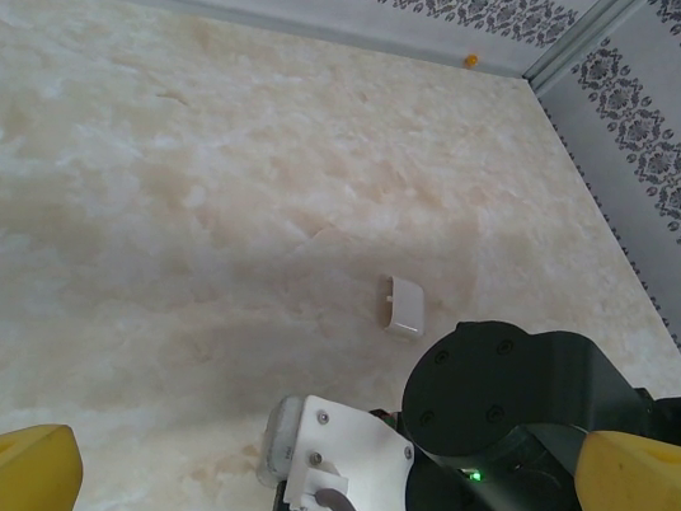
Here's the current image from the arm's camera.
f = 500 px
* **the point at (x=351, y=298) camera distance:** 17.1 inches.
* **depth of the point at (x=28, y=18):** 16.1 inches.
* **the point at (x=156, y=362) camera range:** 12.9 inches.
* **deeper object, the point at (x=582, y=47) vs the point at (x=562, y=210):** The point at (x=582, y=47).
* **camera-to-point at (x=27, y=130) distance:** 14.2 inches.
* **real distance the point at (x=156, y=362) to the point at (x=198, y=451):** 2.5 inches.
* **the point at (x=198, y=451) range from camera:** 12.4 inches.
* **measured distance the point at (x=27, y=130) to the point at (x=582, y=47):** 31.4 inches.
